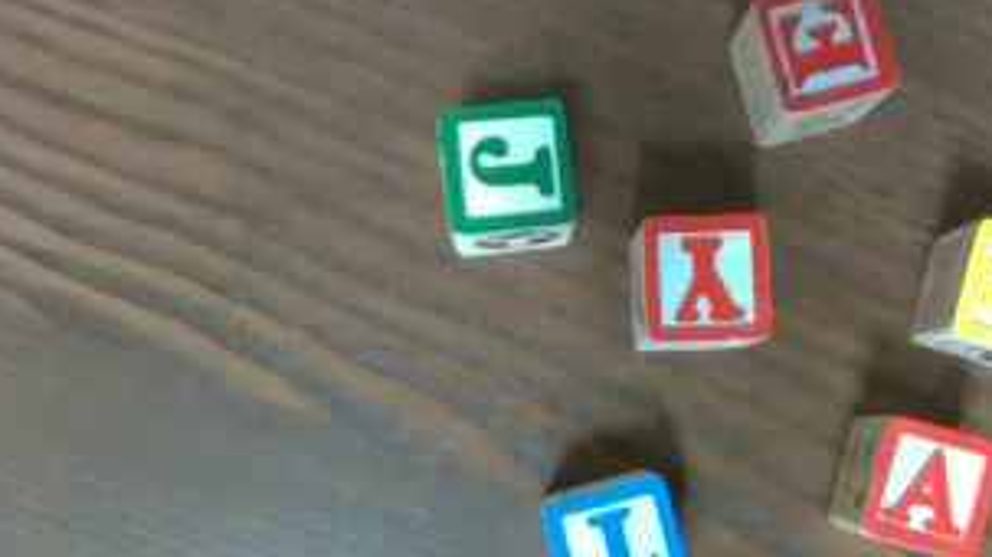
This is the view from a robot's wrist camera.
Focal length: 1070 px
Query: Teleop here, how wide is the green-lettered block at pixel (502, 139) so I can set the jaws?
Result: 29 mm.
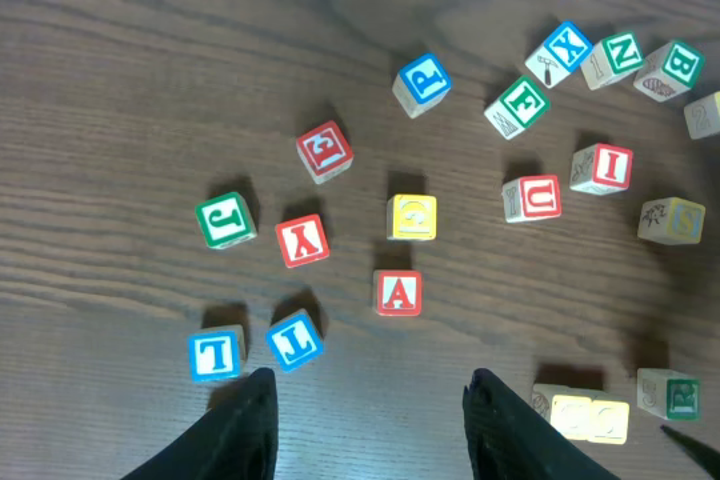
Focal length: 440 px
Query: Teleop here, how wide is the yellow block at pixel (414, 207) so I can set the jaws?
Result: 32 mm.
